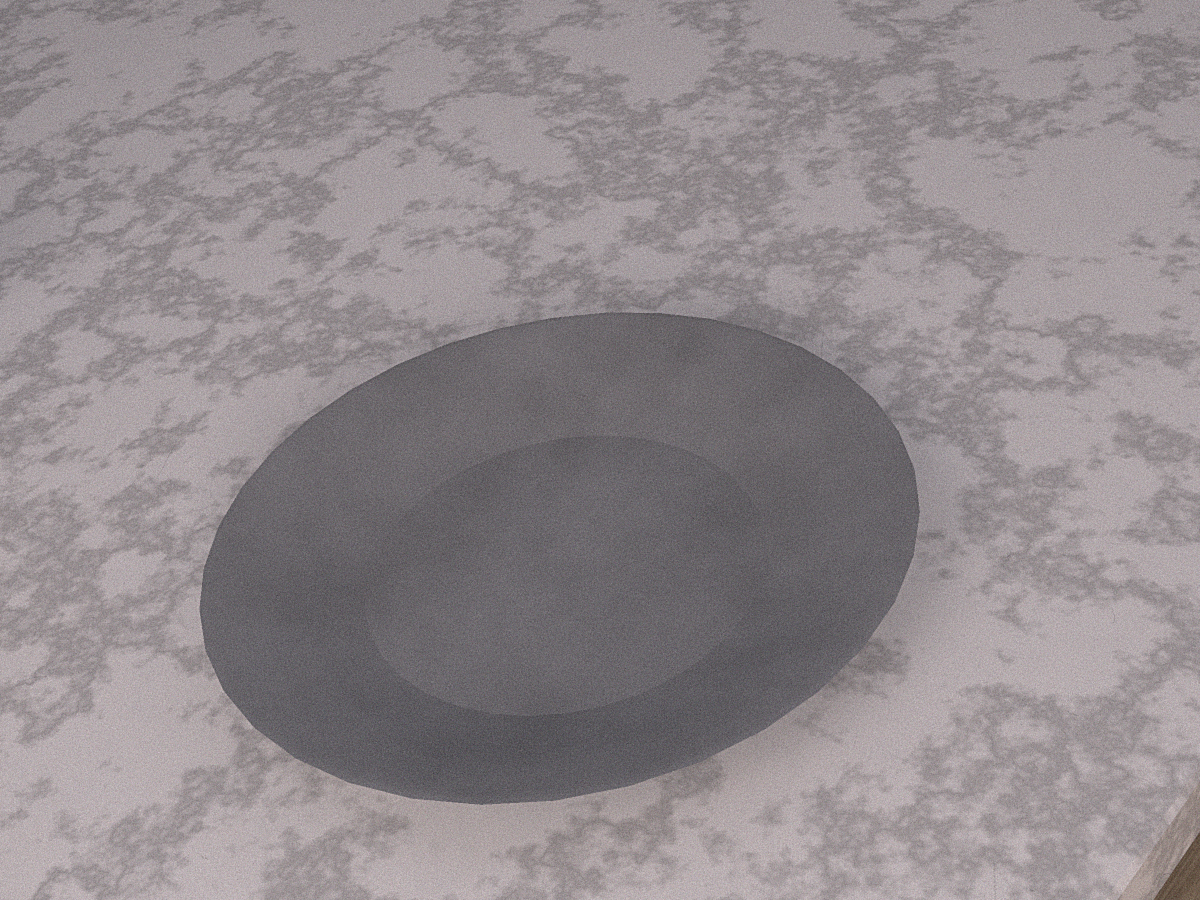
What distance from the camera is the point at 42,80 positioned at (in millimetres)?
1009

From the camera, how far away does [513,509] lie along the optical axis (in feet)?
2.046

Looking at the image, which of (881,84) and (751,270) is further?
(881,84)

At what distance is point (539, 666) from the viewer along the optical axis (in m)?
0.559

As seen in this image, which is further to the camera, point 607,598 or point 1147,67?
point 1147,67

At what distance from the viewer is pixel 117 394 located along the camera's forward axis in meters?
0.733

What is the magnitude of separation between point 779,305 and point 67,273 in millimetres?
351

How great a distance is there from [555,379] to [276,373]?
0.439 feet

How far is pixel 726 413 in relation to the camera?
0.638 m

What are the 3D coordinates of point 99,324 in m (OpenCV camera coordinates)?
(-0.229, -0.057, 0.781)

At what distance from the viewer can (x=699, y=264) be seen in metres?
0.739

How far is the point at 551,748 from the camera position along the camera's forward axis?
521 millimetres

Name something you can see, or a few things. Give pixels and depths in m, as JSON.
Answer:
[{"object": "plate", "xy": [559, 558], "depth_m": 0.599}]

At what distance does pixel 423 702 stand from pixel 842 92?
42.4cm

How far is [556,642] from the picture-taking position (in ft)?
1.858

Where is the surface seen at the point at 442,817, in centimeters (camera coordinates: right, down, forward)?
(-4.8, 11.2, 52.1)

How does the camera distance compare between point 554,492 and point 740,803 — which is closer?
point 740,803

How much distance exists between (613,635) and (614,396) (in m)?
0.124
